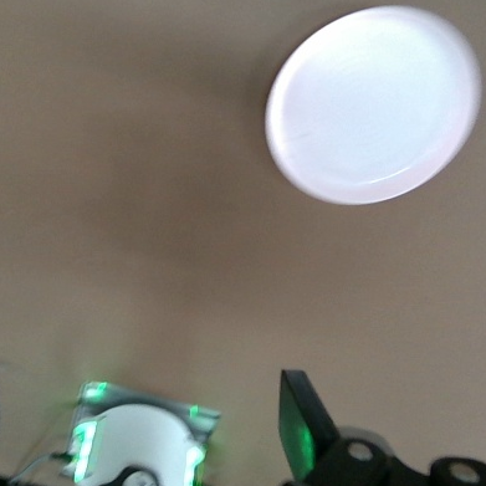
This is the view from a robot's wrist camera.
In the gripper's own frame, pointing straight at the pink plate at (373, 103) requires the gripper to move up.
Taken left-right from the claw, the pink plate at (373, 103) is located 20 centimeters right.
